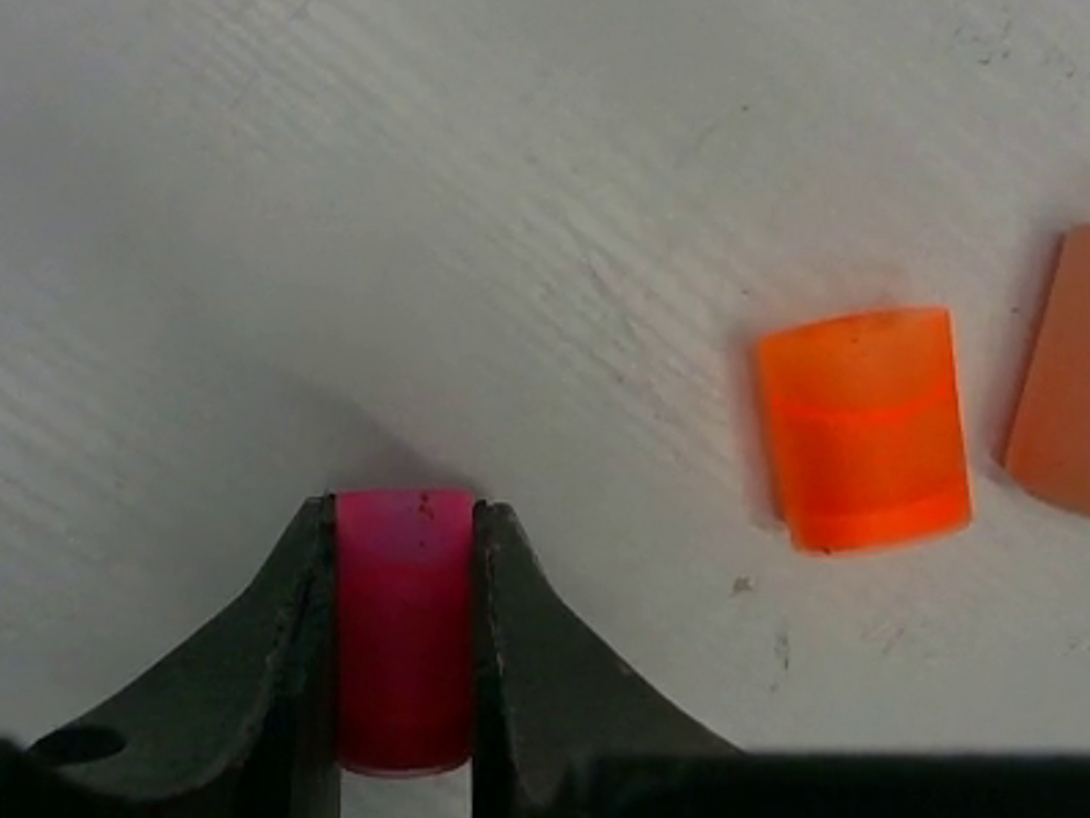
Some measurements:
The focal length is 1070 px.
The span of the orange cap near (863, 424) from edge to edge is 26 millimetres.
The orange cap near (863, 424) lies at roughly 142 millimetres from the camera.
